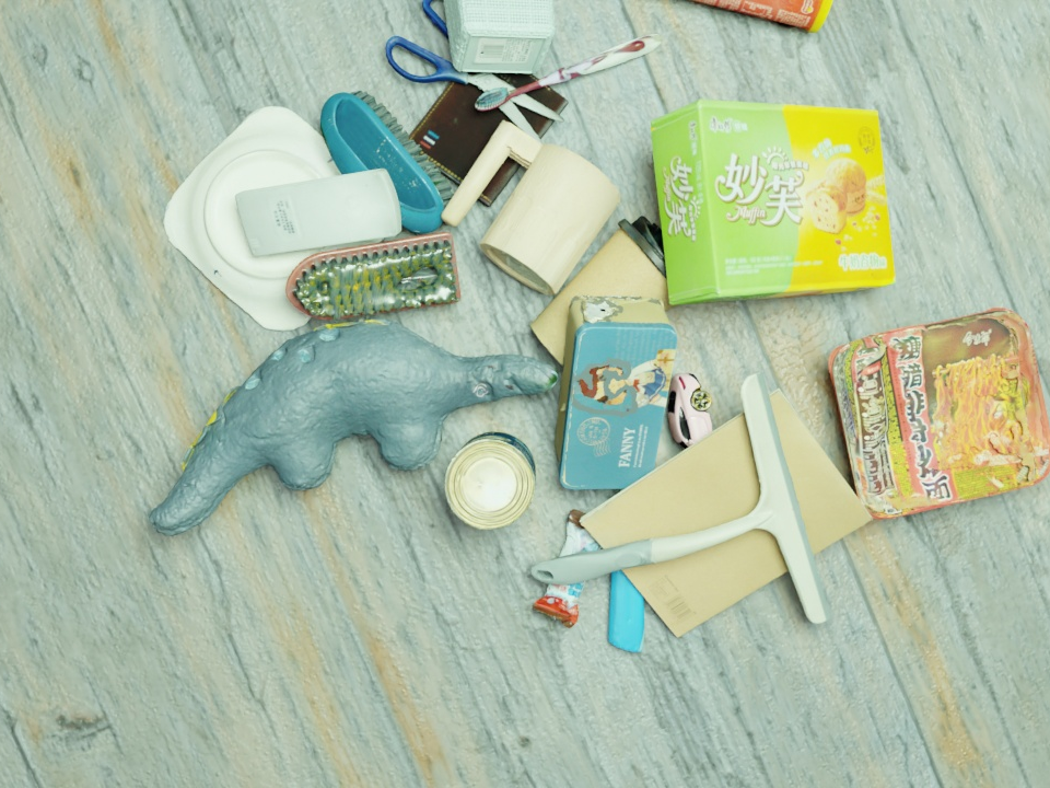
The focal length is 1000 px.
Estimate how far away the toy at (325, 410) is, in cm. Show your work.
Opposite edges: (177, 477), (557, 374)
Physical size: about 33.6 cm
Size in the image = sqrt((557 - 177)^2 + (477 - 374)^2) = 394 px
Distance from the camera = focal length * physical size / size in the image = 1000 * 33.6 / 394 = 85.3 cm
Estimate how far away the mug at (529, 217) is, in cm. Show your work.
Opposite edges: (472, 166), (590, 245)
Physical size: about 12.4 cm
Size in the image = sqrt((590 - 472)^2 + (245 - 166)^2) = 142 px
Distance from the camera = focal length * physical size / size in the image = 1000 * 12.4 / 142 = 87.3 cm
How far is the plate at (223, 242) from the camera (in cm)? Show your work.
Opposite edges: (174, 191), (308, 321)
Physical size: about 16.5 cm
Size in the image = sqrt((308 - 174)^2 + (321 - 191)^2) = 187 px
Distance from the camera = focal length * physical size / size in the image = 1000 * 16.5 / 187 = 88.2 cm
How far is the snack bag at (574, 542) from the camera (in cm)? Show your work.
Opposite edges: (581, 512), (542, 613)
Physical size: about 9.9 cm
Size in the image = sqrt((581 - 542)^2 + (613 - 512)^2) = 108 px
Distance from the camera = focal length * physical size / size in the image = 1000 * 9.9 / 108 = 91.7 cm
